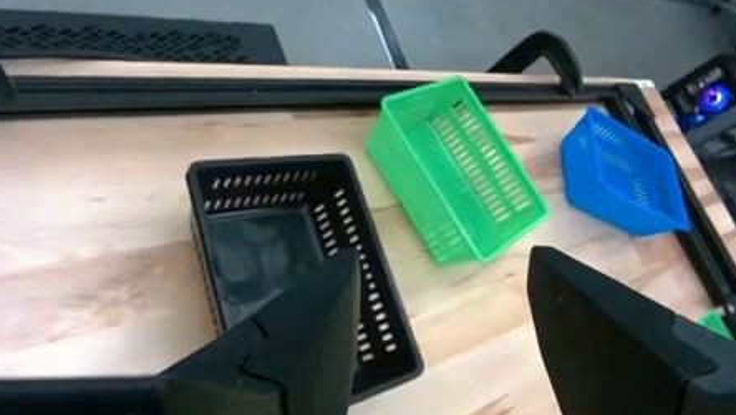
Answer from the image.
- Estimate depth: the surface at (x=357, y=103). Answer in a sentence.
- I'd estimate 476 millimetres.
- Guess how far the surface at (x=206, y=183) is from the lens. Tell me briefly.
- Close to 329 millimetres.
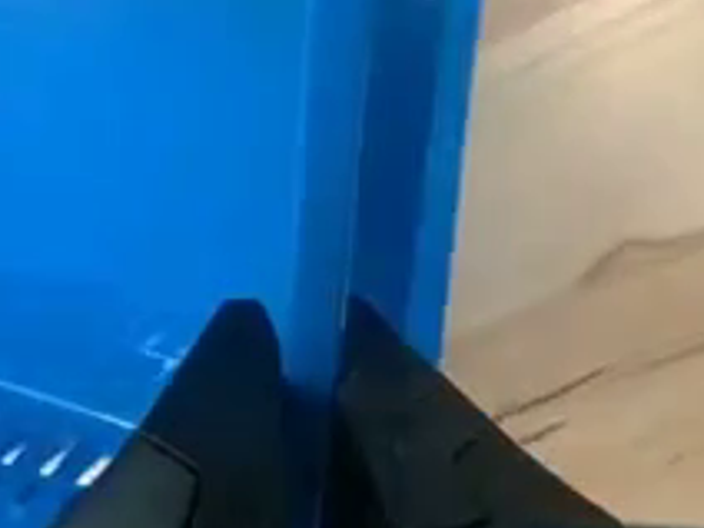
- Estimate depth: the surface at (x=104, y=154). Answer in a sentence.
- I'd estimate 170 millimetres.
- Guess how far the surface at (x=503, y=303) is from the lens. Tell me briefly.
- Close to 219 millimetres.
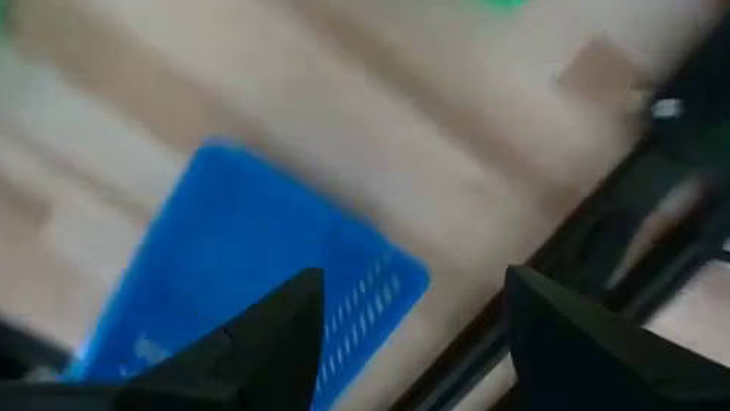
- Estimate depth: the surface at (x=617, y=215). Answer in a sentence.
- I'd estimate 271 millimetres.
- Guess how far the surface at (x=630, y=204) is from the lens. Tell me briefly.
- Close to 270 millimetres.
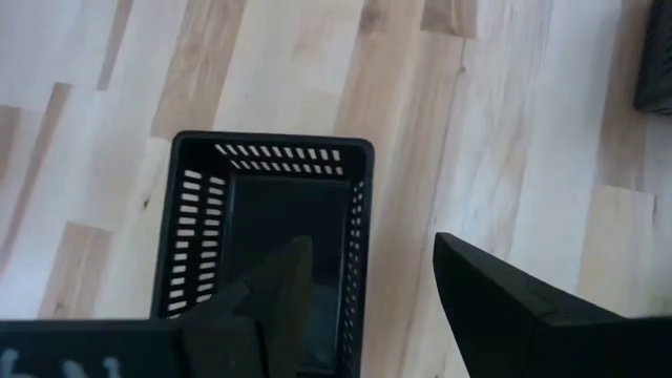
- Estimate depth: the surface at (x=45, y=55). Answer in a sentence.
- I'd estimate 281 millimetres.
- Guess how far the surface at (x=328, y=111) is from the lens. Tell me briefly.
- Close to 252 millimetres.
